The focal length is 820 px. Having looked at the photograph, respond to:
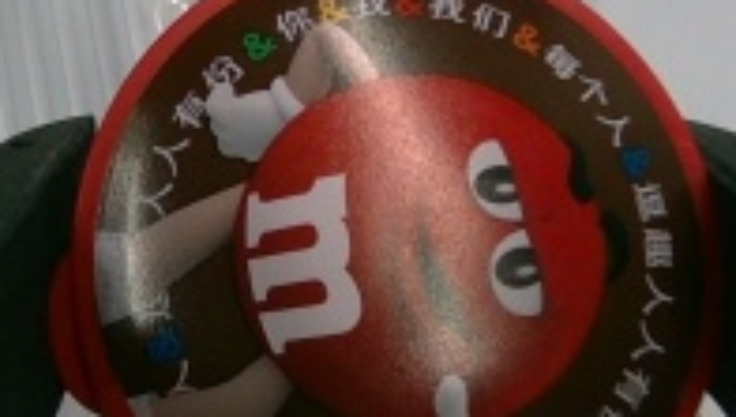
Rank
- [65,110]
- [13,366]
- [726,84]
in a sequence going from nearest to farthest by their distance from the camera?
[13,366], [65,110], [726,84]

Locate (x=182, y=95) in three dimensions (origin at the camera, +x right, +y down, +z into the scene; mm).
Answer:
(-19, -11, 80)

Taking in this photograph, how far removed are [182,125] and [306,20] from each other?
0.054 feet

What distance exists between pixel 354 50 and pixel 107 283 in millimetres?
34

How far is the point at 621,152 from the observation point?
0.085 m

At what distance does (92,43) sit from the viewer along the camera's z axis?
230mm

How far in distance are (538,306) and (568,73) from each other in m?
0.024

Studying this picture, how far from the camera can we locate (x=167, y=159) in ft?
0.262

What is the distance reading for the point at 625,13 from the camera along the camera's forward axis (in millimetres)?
273

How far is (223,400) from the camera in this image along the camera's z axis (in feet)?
0.264

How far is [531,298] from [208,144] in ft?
0.117

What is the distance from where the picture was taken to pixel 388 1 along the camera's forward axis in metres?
0.082

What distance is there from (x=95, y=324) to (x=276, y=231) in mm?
20

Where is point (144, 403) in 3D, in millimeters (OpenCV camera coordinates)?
(-22, 19, 80)

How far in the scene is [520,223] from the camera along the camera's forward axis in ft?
0.275

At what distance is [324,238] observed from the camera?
81mm

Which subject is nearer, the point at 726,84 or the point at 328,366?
the point at 328,366

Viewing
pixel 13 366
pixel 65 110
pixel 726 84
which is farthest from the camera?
pixel 726 84

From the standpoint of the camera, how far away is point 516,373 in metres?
0.084

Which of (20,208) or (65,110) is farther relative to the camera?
(65,110)

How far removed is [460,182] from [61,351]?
4.4 centimetres

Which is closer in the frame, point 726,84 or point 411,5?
point 411,5

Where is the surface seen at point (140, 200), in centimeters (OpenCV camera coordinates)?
(-2.3, -0.1, 7.9)
